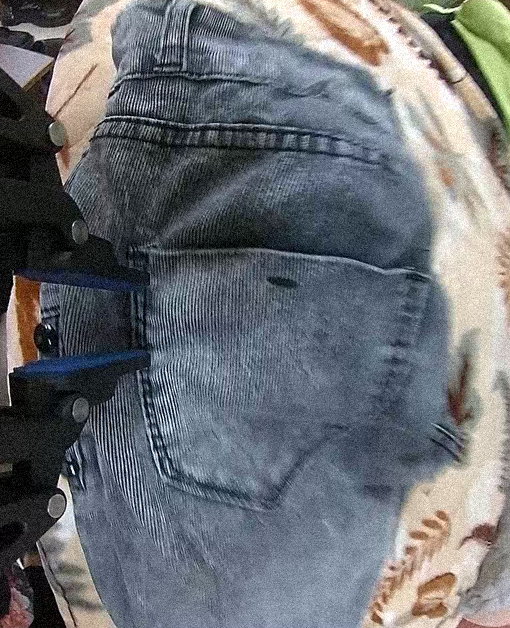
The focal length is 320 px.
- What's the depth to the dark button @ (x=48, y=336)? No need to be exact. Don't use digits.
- ten centimetres
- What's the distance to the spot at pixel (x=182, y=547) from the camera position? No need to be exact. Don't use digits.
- eleven centimetres
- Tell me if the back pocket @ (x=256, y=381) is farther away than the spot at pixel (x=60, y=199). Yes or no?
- yes
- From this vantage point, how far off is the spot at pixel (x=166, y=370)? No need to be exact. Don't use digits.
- eleven centimetres
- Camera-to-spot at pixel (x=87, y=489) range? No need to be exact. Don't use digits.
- eleven centimetres
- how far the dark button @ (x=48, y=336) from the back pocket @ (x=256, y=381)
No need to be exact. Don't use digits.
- eight centimetres
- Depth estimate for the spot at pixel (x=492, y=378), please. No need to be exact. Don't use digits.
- twenty-nine centimetres
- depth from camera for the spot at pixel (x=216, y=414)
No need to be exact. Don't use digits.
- twelve centimetres
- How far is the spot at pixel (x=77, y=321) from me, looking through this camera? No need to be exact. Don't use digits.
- ten centimetres
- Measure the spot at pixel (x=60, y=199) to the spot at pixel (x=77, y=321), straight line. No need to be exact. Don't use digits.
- five centimetres
